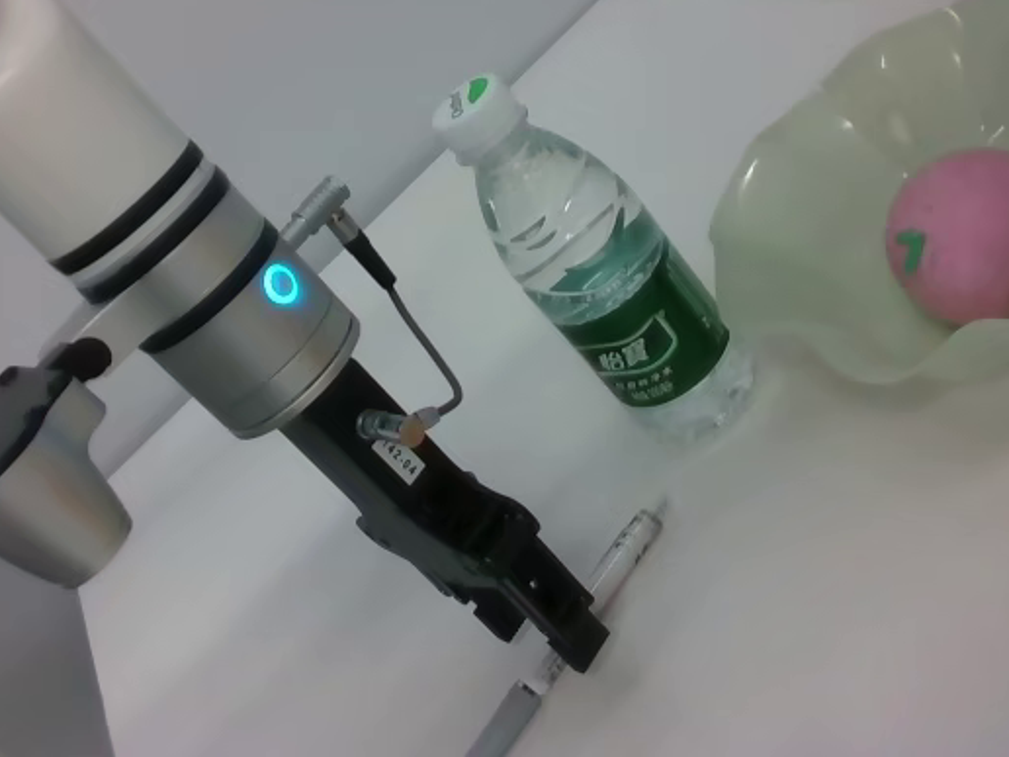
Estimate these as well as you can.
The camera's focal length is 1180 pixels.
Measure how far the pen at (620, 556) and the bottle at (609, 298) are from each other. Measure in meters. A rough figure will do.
0.10 meters
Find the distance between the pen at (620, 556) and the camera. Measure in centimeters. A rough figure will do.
47 centimeters
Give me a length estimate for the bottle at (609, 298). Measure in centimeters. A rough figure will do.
18 centimeters
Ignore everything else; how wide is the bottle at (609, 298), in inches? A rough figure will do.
2 inches
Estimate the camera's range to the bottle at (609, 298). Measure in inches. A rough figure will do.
18 inches
